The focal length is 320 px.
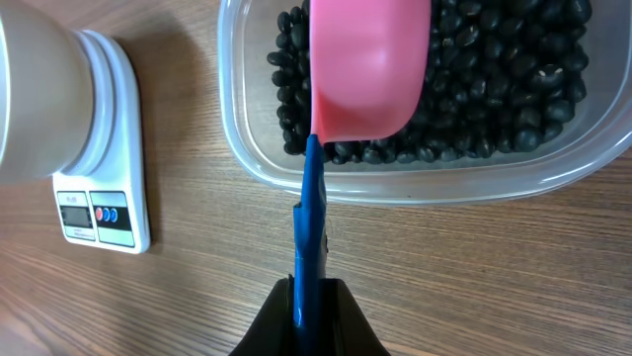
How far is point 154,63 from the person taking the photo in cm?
29.7

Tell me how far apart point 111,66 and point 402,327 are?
321 millimetres

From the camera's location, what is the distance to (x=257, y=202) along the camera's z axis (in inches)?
9.65

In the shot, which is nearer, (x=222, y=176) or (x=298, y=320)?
(x=298, y=320)

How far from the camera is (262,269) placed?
24.6cm

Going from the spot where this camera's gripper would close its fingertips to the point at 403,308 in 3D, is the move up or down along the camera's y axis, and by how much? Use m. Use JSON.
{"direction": "down", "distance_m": 0.044}

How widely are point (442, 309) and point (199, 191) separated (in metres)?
0.206

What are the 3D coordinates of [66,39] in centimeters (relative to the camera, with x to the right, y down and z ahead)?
(-20.4, -11.5, 26.2)

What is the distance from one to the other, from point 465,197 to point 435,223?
0.250 ft

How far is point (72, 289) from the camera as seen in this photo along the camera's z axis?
40.5cm

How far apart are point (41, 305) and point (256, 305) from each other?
16.06 inches

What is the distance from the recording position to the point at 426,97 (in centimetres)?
15.3

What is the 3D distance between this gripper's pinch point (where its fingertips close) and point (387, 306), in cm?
12.1

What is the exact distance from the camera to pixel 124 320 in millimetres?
348

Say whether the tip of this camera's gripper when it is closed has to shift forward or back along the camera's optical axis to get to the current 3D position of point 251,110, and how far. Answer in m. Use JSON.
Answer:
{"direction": "forward", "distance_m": 0.067}

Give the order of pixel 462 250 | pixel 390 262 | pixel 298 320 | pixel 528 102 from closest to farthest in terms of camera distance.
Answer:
pixel 298 320, pixel 528 102, pixel 462 250, pixel 390 262

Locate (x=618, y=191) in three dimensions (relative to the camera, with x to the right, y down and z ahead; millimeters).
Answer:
(136, 6, 141)

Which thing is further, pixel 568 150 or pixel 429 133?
pixel 429 133

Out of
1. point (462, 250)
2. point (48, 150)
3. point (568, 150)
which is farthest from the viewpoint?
point (48, 150)

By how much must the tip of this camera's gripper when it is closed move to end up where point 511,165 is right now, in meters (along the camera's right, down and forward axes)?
(0.066, -0.039, 0.010)

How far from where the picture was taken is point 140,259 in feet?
1.071

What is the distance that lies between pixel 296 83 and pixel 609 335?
19.2 cm

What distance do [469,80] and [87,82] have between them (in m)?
0.292

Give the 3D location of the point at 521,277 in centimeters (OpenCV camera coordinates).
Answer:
(10.6, 5.1, 16.1)

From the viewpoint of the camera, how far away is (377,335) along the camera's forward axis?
0.202m

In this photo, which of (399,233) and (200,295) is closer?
(399,233)

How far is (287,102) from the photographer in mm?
172
